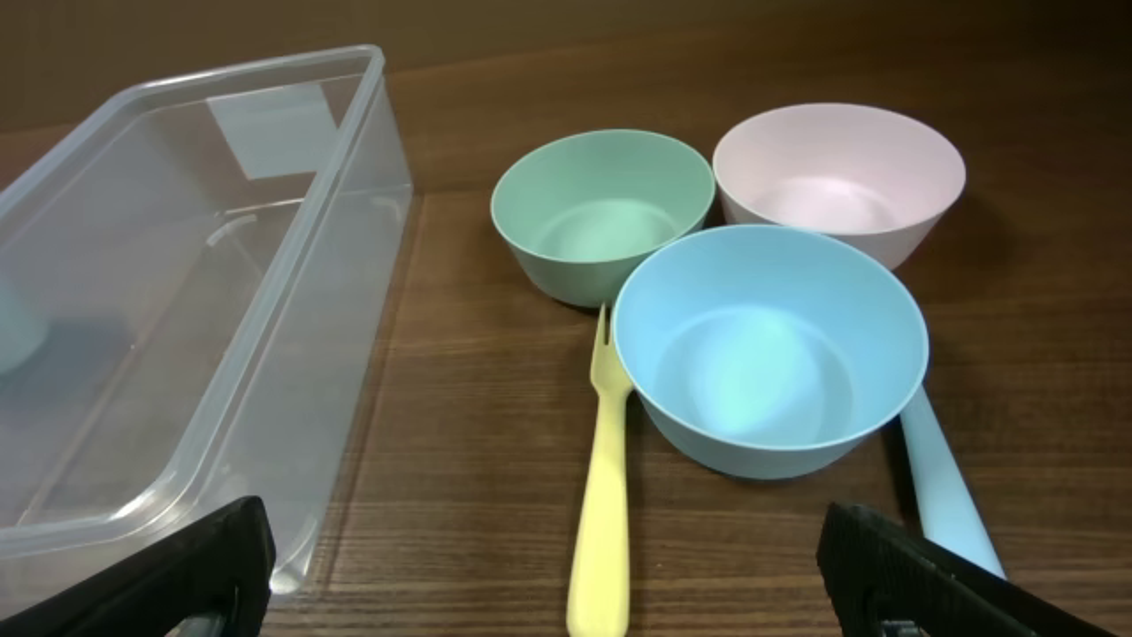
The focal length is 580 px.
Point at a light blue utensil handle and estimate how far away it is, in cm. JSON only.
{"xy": [947, 496], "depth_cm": 20.9}
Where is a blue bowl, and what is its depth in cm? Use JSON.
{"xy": [770, 361], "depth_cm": 26.9}
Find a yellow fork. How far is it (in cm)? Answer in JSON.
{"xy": [605, 478], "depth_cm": 23.1}
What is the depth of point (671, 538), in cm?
22.1
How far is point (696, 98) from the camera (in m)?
0.45
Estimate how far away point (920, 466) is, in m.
0.22
